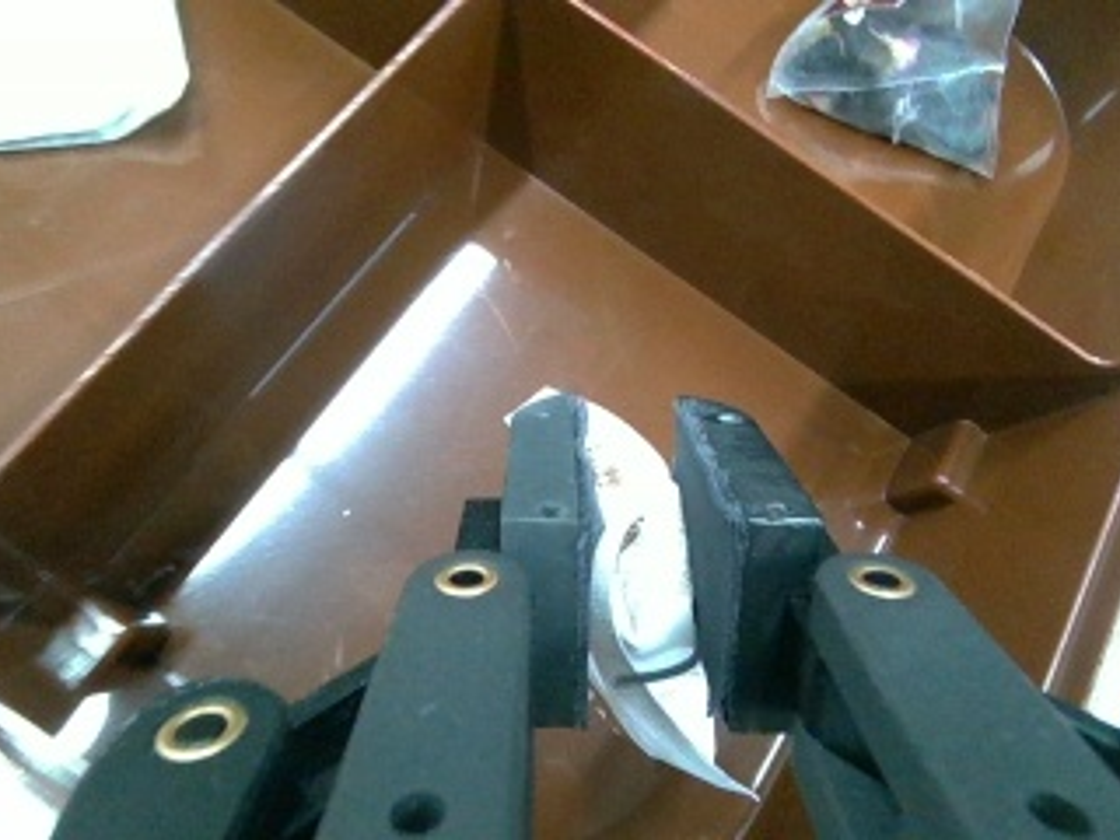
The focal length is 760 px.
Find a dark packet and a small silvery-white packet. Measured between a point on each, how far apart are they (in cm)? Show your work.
Dark packet: at (904, 68), depth ≈ 17.1 cm
Small silvery-white packet: at (656, 712), depth ≈ 8.9 cm
Difference across the image ≈ 13.2 cm
Depth difference = 17.1 − 8.9 = 8.2 cm
Total distance = √(difference across the image² + depth difference²) = √(13.2² + 8.2²) = 15.5 cm
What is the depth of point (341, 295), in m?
0.150
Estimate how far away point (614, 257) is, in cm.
16.6
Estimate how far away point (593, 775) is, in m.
0.138
